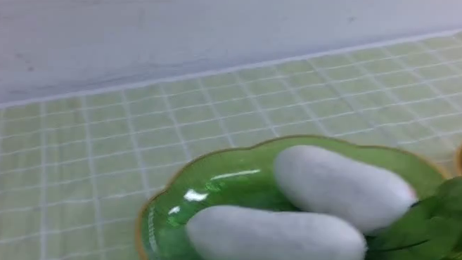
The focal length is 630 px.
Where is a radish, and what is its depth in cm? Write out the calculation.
Pixel: (298, 250)
Endpoints: (187, 235), (363, 257)
Apparent span = √((363 − 187)² + (257 − 235)²) = 177 px
True span ≈ 12.3 cm
Depth = focal length × true span ÷ apparent span = 630 × 12.3 ÷ 177 = 43.8 cm
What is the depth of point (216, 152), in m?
0.544
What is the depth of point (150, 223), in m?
0.476
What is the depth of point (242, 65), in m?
0.807
